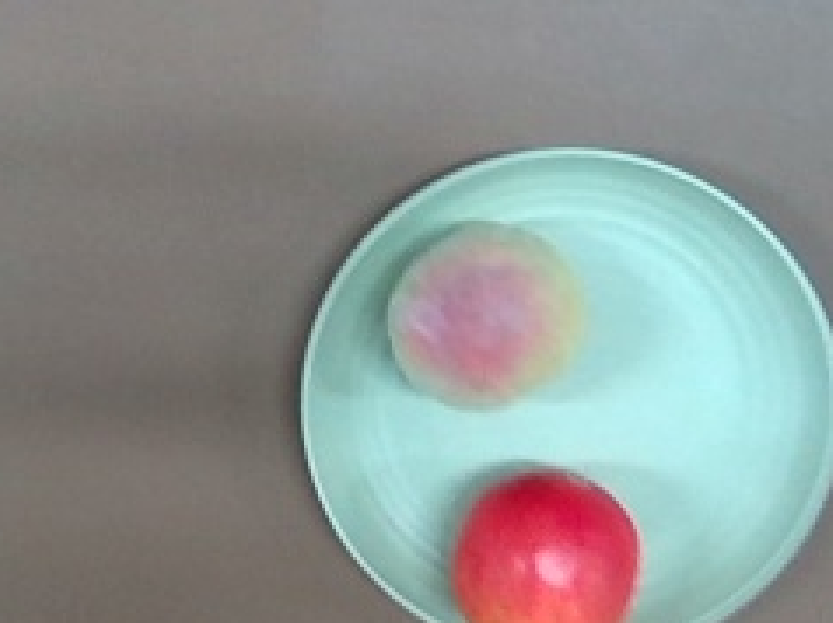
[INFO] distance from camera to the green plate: 580 mm
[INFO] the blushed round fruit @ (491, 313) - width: 76 mm
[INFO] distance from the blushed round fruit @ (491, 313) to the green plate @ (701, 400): 117 mm
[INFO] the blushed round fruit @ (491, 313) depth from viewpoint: 527 mm
